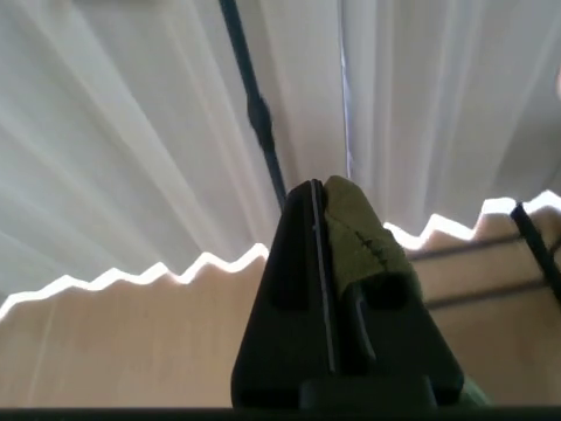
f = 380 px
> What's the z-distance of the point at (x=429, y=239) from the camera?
About 49.9 inches.
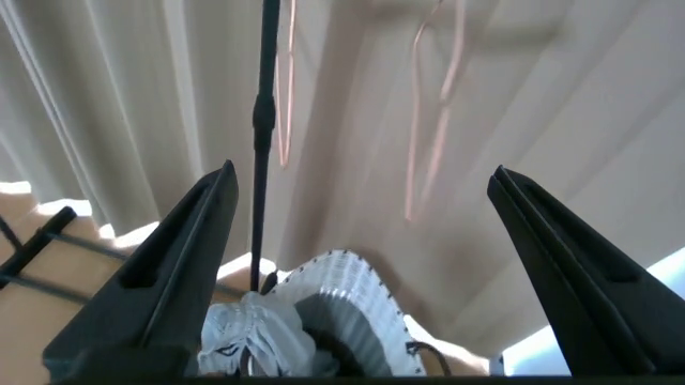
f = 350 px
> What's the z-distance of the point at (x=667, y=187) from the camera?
About 25.2 inches.
